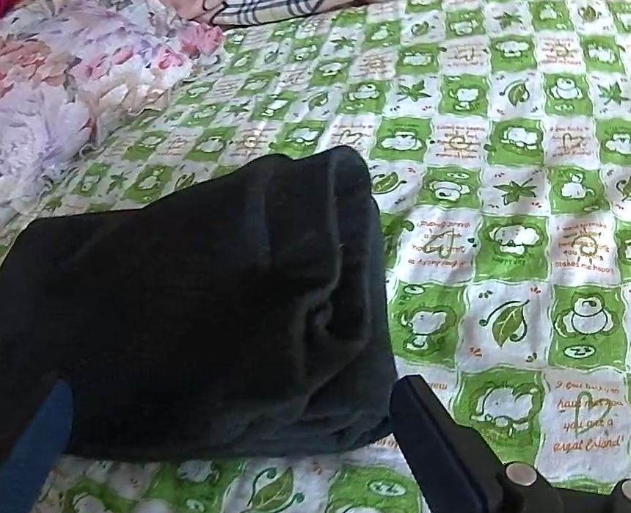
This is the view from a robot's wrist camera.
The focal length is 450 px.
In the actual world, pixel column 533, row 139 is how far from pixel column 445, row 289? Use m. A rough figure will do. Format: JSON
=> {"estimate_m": 0.14}
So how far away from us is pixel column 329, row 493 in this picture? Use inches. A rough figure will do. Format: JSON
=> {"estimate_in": 6}
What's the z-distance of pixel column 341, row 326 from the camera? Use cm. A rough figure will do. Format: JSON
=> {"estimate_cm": 15}
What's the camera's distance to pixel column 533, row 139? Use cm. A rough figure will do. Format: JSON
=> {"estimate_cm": 27}
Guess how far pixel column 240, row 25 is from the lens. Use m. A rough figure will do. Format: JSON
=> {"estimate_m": 0.51}
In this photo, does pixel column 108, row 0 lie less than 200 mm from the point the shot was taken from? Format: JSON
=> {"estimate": false}
